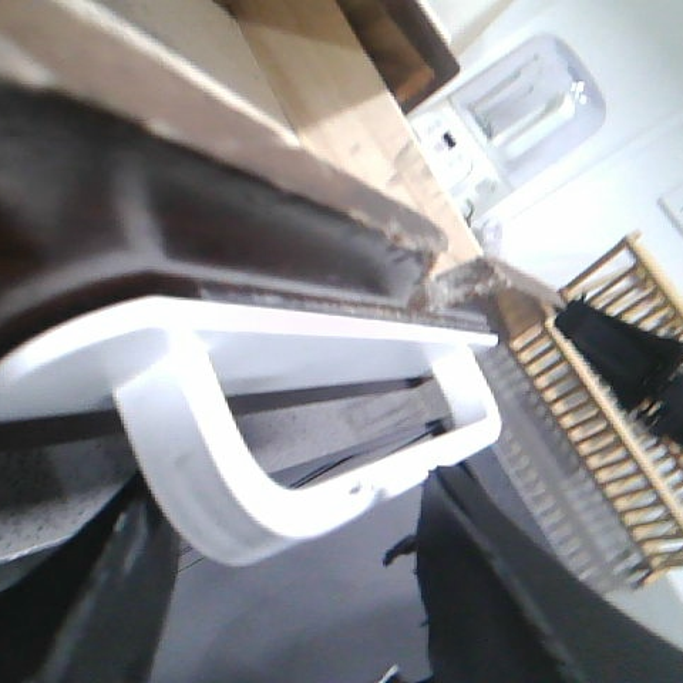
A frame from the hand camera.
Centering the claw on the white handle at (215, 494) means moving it 0.012 m left and 0.018 m up.
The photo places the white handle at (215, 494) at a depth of 0.090 m.
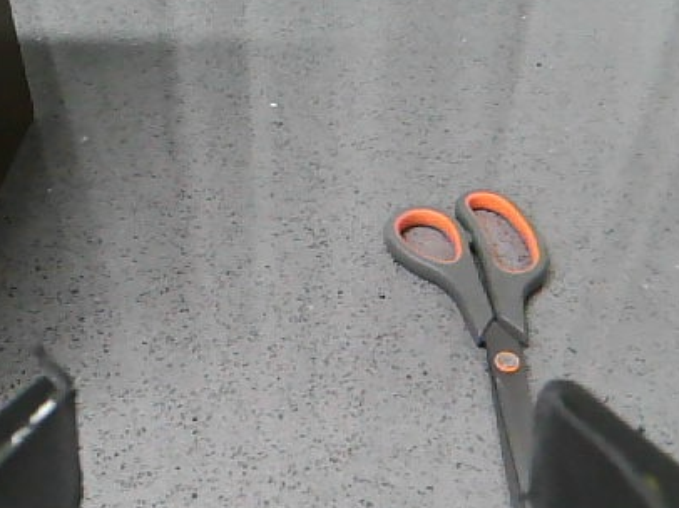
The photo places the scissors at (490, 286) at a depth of 0.388 m.
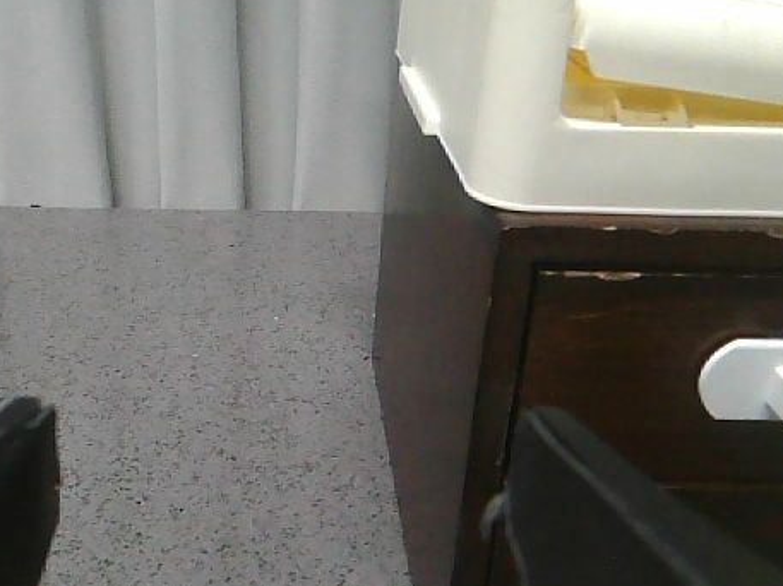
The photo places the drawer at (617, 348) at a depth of 0.267 m.
